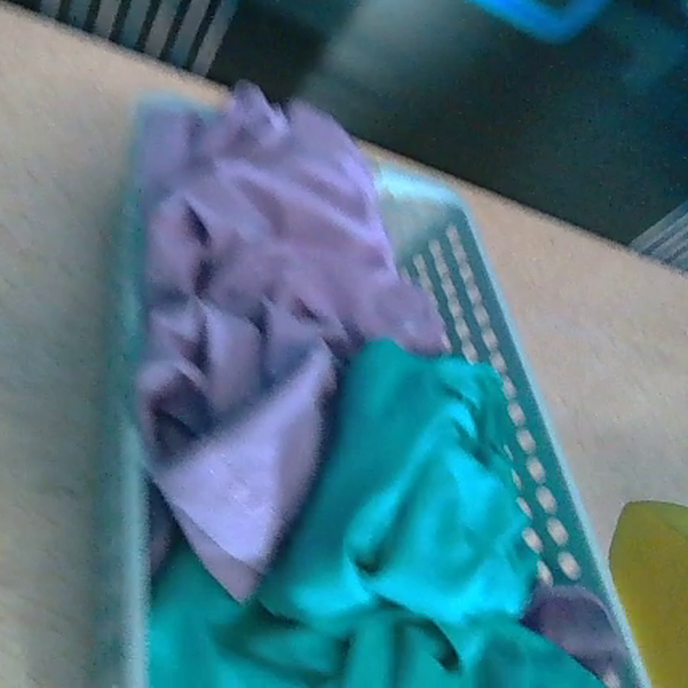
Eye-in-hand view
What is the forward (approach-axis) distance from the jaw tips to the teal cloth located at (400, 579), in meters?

0.069

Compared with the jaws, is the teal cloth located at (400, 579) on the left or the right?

right

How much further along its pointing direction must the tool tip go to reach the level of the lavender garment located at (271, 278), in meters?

0.153

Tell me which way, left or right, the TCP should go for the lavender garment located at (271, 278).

left

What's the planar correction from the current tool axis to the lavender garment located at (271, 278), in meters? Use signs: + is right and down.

-0.012, 0.029

